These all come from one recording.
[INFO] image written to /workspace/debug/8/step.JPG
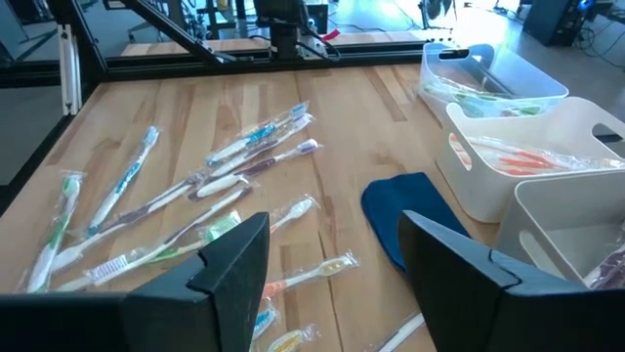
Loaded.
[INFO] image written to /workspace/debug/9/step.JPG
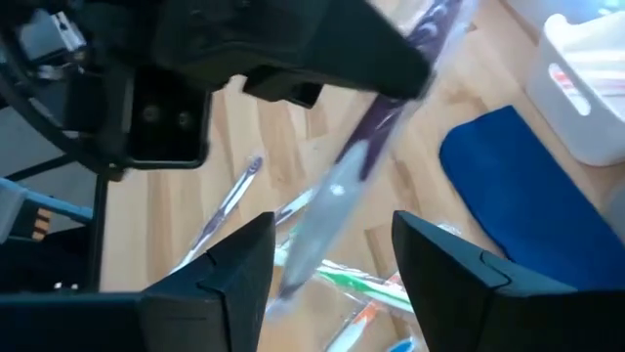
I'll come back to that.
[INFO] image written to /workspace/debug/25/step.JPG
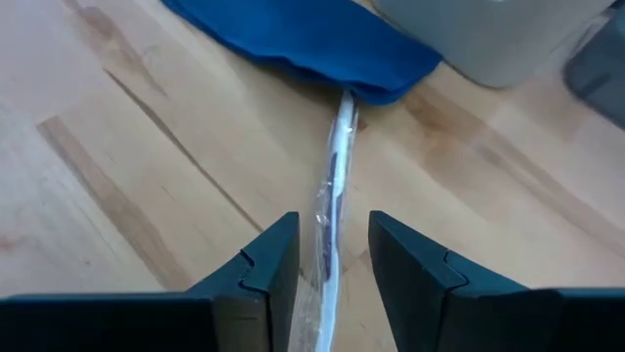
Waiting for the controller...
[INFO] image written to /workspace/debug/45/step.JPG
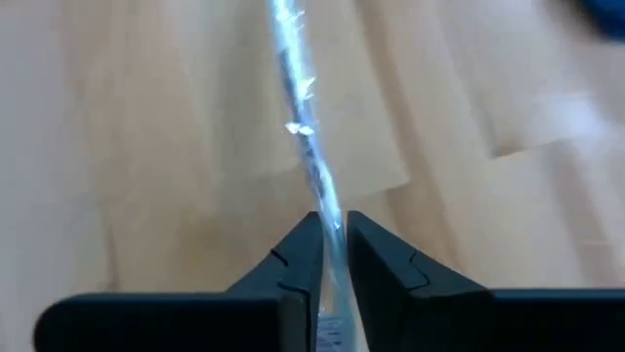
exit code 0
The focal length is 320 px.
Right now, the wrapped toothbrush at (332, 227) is 0.5 in from the gripper tips.
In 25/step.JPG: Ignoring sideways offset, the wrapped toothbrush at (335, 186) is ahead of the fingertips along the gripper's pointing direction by 1.7 in.
